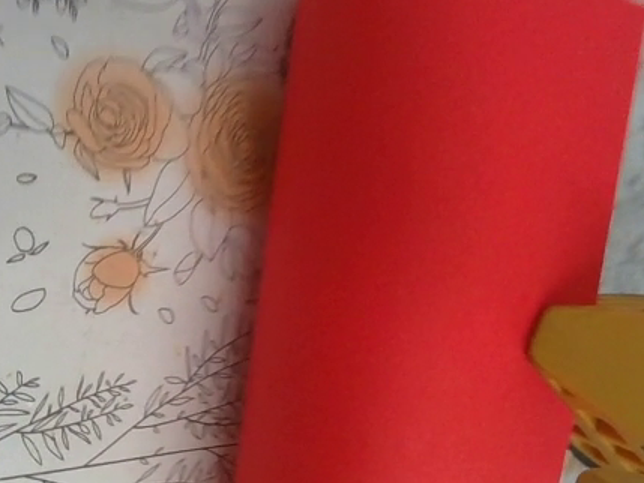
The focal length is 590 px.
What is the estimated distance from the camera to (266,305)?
16.5 cm

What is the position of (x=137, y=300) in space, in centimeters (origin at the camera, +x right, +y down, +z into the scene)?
(-4.9, 1.6, 15.1)

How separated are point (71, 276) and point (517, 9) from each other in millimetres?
123

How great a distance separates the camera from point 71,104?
0.13m

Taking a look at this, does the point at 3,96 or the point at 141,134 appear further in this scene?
the point at 141,134

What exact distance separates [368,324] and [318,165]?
42 millimetres

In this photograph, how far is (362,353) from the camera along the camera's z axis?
148 mm

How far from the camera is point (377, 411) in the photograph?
14.8 cm

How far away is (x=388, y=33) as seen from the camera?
0.480 feet

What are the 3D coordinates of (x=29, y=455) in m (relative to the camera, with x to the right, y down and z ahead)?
(-0.070, 0.051, 0.132)

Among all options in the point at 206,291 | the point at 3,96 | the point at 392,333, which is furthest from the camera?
the point at 206,291

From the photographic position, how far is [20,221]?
0.12 m

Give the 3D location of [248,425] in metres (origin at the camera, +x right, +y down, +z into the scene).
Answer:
(-0.021, 0.053, 0.167)

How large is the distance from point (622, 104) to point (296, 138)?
8.5cm

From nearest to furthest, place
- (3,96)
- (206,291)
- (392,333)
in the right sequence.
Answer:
1. (3,96)
2. (392,333)
3. (206,291)

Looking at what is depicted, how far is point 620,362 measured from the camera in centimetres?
15.1

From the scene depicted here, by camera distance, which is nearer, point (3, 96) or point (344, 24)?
point (3, 96)

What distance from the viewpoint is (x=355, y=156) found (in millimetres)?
148

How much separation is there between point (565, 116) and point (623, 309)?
2.08 inches

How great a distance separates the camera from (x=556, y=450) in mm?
167

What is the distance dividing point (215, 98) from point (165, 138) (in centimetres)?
2.0

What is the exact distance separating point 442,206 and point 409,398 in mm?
48

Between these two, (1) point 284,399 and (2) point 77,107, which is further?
(1) point 284,399
